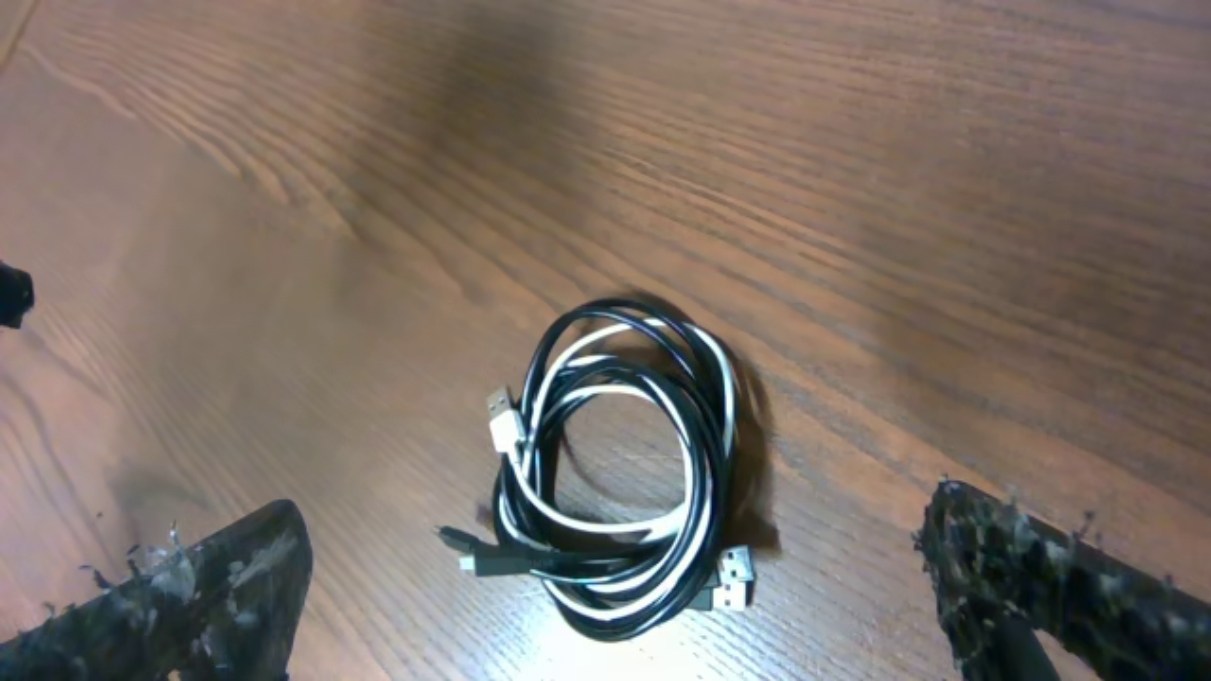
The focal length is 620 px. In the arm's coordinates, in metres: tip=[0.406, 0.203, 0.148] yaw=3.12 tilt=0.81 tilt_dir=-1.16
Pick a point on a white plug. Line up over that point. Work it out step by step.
White plug: at (502, 417)
Going straight down, the gripper lands at: (766, 539)
Gap right in the picture ≈ -0.102 m
Gap up in the picture ≈ 0.048 m
Picture right, in the arm's axes = (cos(yaw), sin(yaw)) = (cos(3.12), sin(3.12)) = (-1.000, 0.022)
Picture up, in the arm's axes = (-sin(yaw), cos(yaw)) = (-0.022, -1.000)
Move = gap right × picture right + gap up × picture up = -0.102 × (-1.000, 0.022) + 0.048 × (-0.022, -1.000) = (0.101, -0.050) m
Goal = tip + move = (0.406, 0.203) + (0.101, -0.050) = (0.507, 0.153) m
Distance to move = √(0.101² + (-0.050)²) = 0.113 m
Lined up before moving (within 0.02 m)? 0.113 ≥ 0.02, so no
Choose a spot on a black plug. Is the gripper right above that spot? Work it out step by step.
Black plug: at (464, 545)
Going straight down, the gripper lands at: (766, 539)
Gap right in the picture ≈ -0.117 m
Gap up in the picture ≈ -0.004 m
Picture right, in the arm's axes = (cos(yaw), sin(yaw)) = (cos(3.12), sin(3.12)) = (-1.000, 0.022)
Picture up, in the arm's axes = (-sin(yaw), cos(yaw)) = (-0.022, -1.000)
Move = gap right × picture right + gap up × picture up = -0.117 × (-1.000, 0.022) + (-0.004) × (-0.022, -1.000) = (0.117, 0.001) m
Goal = tip + move = (0.406, 0.203) + (0.117, 0.001) = (0.523, 0.204) m
Distance to move = √(0.117² + 0.001²) = 0.117 m
Lined up (within 0.02 m)? 0.117 ≥ 0.02, so no
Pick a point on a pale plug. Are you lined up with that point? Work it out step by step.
Pale plug: at (735, 577)
Going straight down, the gripper lands at: (766, 539)
Gap right in the picture ≈ -0.010 m
Gap up in the picture ≈ -0.012 m
Picture right, in the arm's axes = (cos(yaw), sin(yaw)) = (cos(3.12), sin(3.12)) = (-1.000, 0.022)
Picture up, in the arm's axes = (-sin(yaw), cos(yaw)) = (-0.022, -1.000)
Move = gap right × picture right + gap up × picture up = -0.010 × (-1.000, 0.022) + (-0.012) × (-0.022, -1.000) = (0.010, 0.012) m
Goal = tip + move = (0.406, 0.203) + (0.010, 0.012) = (0.416, 0.215) m
Distance to move = √(0.010² + 0.012²) = 0.016 m
Lined up (within 0.02 m)? 0.016 < 0.02, so yes
